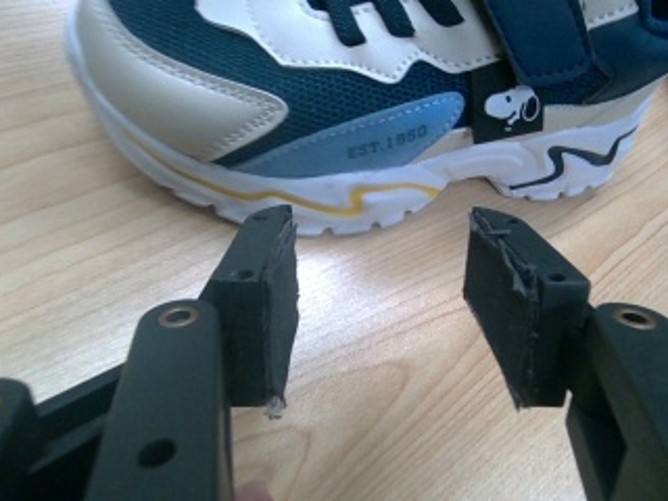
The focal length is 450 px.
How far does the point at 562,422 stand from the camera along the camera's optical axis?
14.6 centimetres

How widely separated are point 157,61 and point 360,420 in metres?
0.111

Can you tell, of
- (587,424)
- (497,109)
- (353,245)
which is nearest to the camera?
(587,424)

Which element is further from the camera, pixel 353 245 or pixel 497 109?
pixel 353 245

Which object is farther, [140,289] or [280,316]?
[140,289]

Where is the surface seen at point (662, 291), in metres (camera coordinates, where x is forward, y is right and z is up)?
(0.187, 0.141, -0.017)

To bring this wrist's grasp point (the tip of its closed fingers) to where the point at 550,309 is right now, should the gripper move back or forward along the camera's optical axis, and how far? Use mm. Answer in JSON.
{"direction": "back", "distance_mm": 32}

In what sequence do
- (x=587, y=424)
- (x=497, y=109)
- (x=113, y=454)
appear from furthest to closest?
1. (x=497, y=109)
2. (x=587, y=424)
3. (x=113, y=454)

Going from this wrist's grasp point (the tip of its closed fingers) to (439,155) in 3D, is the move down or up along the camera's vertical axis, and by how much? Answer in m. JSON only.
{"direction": "up", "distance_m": 0.026}

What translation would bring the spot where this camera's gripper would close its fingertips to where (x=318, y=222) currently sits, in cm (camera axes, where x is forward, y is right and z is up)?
(4.3, -1.4, 0.5)

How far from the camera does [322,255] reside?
0.507 ft

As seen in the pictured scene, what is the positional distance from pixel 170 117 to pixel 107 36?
0.024 m

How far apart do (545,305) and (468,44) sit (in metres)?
0.080

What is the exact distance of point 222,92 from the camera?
0.384ft

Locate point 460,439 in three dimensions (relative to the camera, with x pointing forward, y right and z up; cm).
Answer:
(13.5, 3.8, -5.7)

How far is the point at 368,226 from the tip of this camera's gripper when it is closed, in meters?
0.050

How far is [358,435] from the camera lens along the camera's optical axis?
0.129 metres

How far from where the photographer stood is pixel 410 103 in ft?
0.410

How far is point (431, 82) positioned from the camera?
0.407 ft

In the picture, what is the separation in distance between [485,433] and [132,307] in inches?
4.41

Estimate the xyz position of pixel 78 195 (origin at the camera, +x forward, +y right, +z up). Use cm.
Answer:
(14.4, -8.0, 1.7)

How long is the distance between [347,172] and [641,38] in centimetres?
8.8

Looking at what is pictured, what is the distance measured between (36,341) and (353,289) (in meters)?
0.090

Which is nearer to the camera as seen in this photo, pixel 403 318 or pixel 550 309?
pixel 550 309

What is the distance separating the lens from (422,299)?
15.6 centimetres

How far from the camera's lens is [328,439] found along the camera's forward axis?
0.127 m

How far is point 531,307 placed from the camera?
0.077 metres
